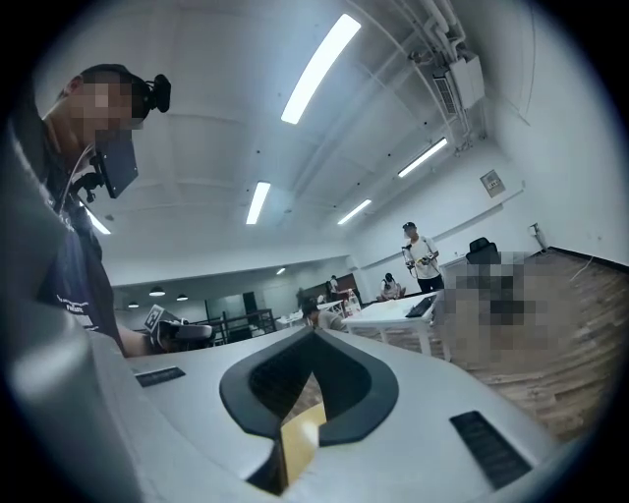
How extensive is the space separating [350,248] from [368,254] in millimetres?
965

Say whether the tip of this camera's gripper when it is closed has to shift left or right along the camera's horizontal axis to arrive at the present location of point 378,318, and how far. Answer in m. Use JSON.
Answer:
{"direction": "right", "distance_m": 0.646}

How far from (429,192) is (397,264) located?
106.26 inches

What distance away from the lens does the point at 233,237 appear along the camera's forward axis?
421.3 cm

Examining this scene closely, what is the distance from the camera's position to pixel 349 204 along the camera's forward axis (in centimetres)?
490.8

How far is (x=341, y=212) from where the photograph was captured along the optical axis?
552.6cm

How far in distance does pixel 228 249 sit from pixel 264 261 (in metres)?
1.147

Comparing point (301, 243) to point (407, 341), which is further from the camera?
point (301, 243)

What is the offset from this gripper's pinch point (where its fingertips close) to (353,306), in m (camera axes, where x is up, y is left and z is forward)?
(-0.572, -0.470, 1.439)

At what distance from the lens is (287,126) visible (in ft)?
7.400

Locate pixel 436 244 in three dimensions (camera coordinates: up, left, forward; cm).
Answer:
(15.5, -381.0, 373.3)

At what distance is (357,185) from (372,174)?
573mm

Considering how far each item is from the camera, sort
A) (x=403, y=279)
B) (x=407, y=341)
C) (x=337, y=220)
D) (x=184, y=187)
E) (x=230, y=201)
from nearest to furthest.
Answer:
(x=407, y=341), (x=184, y=187), (x=230, y=201), (x=403, y=279), (x=337, y=220)

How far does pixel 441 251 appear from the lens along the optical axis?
11.869 ft

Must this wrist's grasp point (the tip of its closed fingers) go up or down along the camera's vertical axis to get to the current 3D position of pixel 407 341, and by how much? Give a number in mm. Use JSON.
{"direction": "down", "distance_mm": 1453}

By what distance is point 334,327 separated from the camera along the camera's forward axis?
218.5 centimetres

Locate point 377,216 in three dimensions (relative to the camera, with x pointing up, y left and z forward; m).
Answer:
(1.253, -2.560, 5.368)

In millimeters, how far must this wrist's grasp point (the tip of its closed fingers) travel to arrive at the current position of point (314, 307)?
2572

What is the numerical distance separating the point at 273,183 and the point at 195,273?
313.3cm

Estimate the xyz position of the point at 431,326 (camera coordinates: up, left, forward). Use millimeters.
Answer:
(-1362, -2120, 2017)

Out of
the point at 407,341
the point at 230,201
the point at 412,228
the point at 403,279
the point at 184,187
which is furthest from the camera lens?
the point at 403,279

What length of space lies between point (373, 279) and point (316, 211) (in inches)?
142.31

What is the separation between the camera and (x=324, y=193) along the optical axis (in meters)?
4.246

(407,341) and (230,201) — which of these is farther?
(230,201)

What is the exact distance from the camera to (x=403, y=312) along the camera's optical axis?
1142 mm

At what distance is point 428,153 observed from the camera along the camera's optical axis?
7.823 feet

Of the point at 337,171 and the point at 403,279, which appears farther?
the point at 403,279
